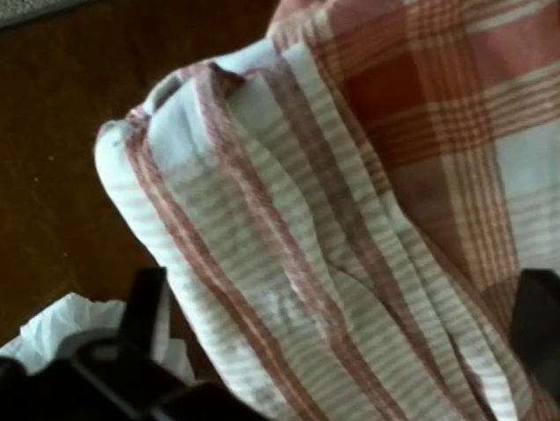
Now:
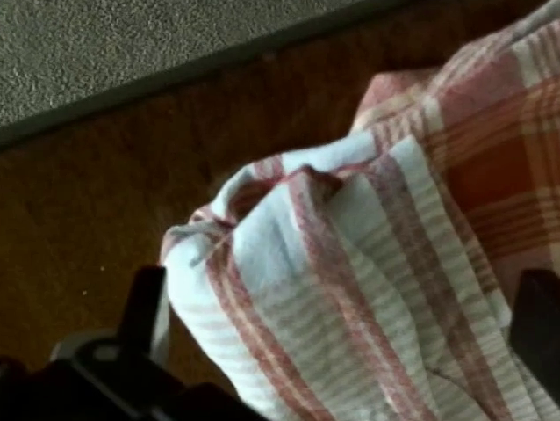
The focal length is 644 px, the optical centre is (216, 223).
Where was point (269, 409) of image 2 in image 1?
[185, 285]
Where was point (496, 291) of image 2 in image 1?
[388, 193]
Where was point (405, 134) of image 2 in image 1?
[298, 40]
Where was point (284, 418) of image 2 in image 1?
[198, 296]
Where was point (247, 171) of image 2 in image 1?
[174, 76]
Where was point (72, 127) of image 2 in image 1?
[24, 27]
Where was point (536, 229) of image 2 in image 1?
[429, 142]
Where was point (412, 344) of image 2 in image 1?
[309, 233]
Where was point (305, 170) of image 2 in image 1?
[210, 65]
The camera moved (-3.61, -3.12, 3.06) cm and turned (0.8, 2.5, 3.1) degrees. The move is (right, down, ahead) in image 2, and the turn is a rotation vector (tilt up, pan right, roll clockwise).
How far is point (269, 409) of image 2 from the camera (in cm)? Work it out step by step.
In image 1: (185, 285)
Lens distortion: small
Without the rotation = (185, 285) rotated by (-0.8, -2.5, -3.1) degrees = (160, 297)
Disparity in y = 297 - 409 = -112 px
Pixels from centre = 297 - 223 = 74 px
Depth = (focal length * move down - pixels from centre * move ahead) / disparity = (644 * (-3.12) - 74 * 3.06) / (-112) = (-2009.28 - 226.44) / (-112) = -2235.72 / (-112) = 20.0 cm
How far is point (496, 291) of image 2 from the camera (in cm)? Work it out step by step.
In image 1: (388, 193)
Lens distortion: small
Without the rotation = (388, 193) rotated by (-0.8, -2.5, -3.1) degrees = (357, 194)
Disparity in x = 357 - 496 = -139 px
Pixels from centre = 357 - 216 = 141 px
Depth = (focal length * move right - pixels from centre * move ahead) / disparity = (644 * (-3.61) - 141 * 3.06) / (-139) = (-2324.84 - 431.46) / (-139) = -2756.3 / (-139) = 19.8 cm
